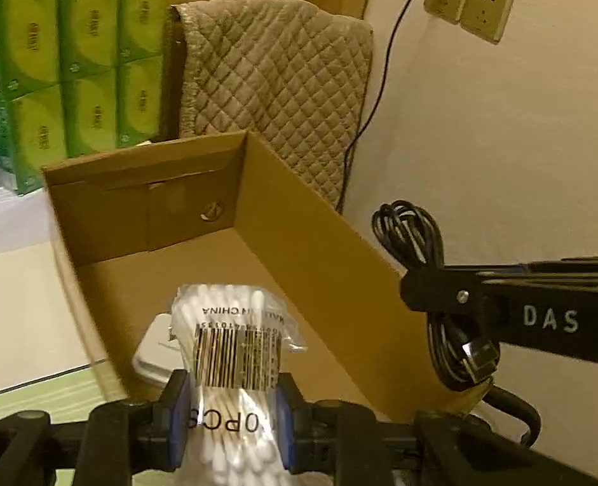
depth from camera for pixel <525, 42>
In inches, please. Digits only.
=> 25.0
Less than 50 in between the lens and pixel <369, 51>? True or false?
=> true
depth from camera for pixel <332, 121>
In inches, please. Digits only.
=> 36.0
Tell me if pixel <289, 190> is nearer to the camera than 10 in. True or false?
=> false
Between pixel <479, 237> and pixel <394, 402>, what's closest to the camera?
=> pixel <394, 402>
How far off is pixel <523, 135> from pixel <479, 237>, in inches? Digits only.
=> 8.0
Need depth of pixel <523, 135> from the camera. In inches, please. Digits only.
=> 27.2
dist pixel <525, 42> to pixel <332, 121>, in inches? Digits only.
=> 16.2
